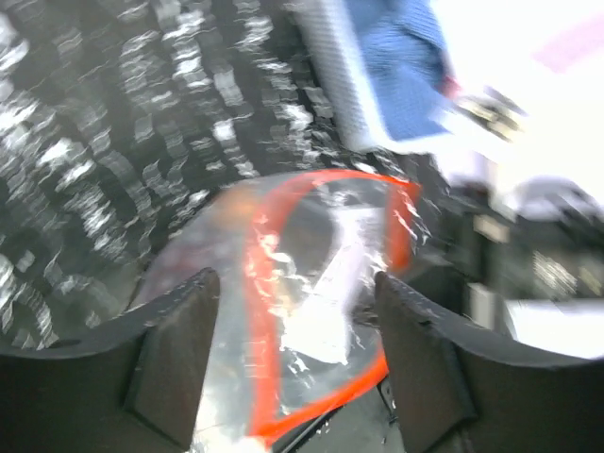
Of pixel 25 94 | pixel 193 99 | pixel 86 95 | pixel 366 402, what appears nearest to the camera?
pixel 25 94

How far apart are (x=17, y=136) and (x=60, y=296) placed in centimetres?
16.7

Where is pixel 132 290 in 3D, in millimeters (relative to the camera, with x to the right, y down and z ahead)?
(-182, 64, 390)

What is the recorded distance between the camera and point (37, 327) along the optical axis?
1.123ft

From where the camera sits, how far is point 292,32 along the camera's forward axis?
1.912ft

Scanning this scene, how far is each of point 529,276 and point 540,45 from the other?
52.1 centimetres

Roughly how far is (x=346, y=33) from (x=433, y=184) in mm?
319

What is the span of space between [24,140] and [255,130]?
263 millimetres

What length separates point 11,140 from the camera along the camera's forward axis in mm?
363

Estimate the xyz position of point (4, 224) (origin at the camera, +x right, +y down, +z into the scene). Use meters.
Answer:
(-0.284, -0.006, 0.346)

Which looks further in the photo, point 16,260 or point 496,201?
point 16,260

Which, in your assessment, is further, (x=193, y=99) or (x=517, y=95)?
(x=193, y=99)

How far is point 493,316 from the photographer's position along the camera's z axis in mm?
212

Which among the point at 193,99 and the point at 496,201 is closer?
the point at 496,201

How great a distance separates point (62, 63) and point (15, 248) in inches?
8.21

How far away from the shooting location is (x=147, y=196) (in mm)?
419

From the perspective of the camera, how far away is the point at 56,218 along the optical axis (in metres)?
0.368

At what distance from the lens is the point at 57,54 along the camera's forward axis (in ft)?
1.312

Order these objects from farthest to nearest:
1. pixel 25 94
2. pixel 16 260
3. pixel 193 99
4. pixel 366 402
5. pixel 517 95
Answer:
pixel 366 402 → pixel 193 99 → pixel 25 94 → pixel 16 260 → pixel 517 95

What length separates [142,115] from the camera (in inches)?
17.11

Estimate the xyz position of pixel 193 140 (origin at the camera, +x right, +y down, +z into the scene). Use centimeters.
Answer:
(-13.7, -11.3, 46.1)

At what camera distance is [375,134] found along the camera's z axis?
0.500 meters
